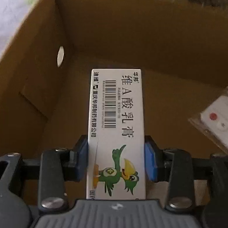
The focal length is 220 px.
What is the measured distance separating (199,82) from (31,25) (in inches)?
8.70

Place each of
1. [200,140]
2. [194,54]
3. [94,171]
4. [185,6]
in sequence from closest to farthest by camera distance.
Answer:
[94,171] < [185,6] < [194,54] < [200,140]

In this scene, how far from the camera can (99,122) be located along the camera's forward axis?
0.145 meters

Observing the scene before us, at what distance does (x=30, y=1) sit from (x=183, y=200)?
41.0cm

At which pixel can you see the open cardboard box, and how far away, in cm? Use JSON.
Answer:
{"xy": [10, 88], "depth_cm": 18.3}

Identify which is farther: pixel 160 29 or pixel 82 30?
pixel 82 30

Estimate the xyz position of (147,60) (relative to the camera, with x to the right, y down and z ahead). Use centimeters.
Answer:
(4.3, -6.8, 26.9)

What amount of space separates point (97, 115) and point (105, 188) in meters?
0.049

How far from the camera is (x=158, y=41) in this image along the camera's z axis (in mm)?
228

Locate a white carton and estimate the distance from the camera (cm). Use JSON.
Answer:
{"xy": [116, 123], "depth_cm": 14.4}

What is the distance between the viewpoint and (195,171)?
0.092m

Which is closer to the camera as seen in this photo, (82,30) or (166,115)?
(82,30)

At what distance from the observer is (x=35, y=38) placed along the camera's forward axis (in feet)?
0.640

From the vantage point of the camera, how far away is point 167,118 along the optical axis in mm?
268

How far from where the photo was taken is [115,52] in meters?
0.273

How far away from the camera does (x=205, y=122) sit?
0.177m

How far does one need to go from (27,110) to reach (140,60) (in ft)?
0.500

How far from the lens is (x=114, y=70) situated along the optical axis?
158 mm

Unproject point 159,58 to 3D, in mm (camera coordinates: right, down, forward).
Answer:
(56, -68, 256)
